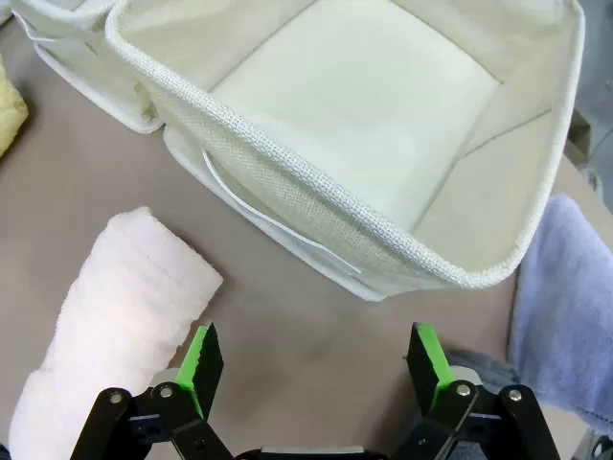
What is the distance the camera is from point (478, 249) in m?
0.150

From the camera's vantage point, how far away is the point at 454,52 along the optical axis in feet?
0.993

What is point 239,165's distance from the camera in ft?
0.506

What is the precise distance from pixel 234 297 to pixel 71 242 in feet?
0.465

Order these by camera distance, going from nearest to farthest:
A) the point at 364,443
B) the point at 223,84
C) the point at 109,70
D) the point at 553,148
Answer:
the point at 553,148, the point at 109,70, the point at 364,443, the point at 223,84

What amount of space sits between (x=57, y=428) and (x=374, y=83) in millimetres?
354

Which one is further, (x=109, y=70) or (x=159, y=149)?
(x=159, y=149)

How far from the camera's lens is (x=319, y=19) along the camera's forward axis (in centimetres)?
28.9

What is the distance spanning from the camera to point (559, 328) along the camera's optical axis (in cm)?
20.7

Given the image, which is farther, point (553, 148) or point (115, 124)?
point (115, 124)

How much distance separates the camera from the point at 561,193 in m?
0.302

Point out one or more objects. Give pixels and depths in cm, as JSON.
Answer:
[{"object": "blue towel", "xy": [571, 298], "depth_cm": 20.6}, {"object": "rolled pink towel", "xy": [114, 306], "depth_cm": 16.6}]

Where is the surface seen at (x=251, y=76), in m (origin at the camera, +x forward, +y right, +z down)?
(0.269, -0.047, -0.137)

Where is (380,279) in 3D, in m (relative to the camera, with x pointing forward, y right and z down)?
(0.185, 0.040, 0.022)

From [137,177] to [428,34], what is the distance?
31.1 centimetres

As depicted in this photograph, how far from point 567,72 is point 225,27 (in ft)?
0.762

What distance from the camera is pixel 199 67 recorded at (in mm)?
220

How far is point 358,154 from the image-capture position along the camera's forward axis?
0.270 metres
